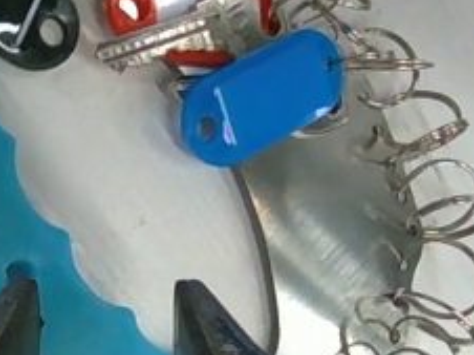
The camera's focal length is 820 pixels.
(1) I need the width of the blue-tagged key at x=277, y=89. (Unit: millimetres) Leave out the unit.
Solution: 22
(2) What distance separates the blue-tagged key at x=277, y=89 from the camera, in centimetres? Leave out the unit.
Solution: 19.3
